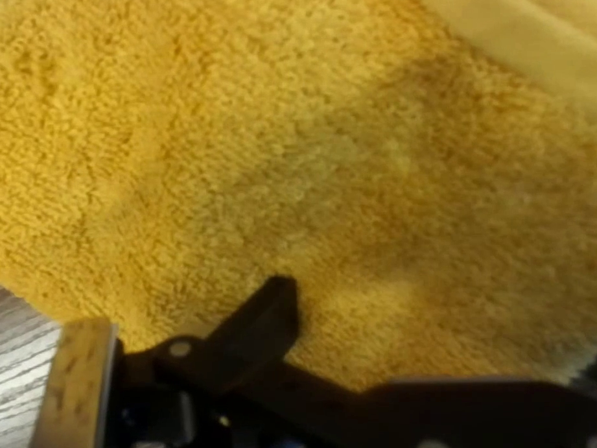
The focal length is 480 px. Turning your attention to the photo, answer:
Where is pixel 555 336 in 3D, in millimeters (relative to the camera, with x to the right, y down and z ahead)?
(72, 31, 129)

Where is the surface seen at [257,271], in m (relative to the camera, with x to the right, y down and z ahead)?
(-0.012, 0.015, 0.145)

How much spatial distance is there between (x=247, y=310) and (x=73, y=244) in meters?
0.069

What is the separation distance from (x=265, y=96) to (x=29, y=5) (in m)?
0.069

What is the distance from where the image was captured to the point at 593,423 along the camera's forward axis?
0.238ft

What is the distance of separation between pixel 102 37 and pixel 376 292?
0.104 meters

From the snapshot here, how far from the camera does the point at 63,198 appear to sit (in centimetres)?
15.3

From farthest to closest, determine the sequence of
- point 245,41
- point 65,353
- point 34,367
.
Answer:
point 34,367
point 245,41
point 65,353

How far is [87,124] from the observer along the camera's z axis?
143 millimetres

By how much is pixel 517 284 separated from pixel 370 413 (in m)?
0.069

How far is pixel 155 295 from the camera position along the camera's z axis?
0.155 m

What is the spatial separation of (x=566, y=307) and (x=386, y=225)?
2.12 inches

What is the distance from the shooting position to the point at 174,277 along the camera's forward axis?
0.498 ft

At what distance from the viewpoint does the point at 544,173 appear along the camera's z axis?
4.64 inches

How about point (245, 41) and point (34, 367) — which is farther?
point (34, 367)

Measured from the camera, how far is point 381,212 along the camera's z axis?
0.132 meters

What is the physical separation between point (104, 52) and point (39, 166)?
0.043 m

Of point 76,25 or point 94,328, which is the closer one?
point 94,328

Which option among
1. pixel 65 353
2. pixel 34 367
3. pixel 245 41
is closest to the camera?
pixel 65 353

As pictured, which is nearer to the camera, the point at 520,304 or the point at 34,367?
the point at 520,304

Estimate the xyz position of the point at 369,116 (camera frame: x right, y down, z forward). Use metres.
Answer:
(0.019, -0.028, 0.124)

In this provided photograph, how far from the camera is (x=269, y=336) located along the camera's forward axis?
0.126m

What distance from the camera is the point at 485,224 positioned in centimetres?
12.5
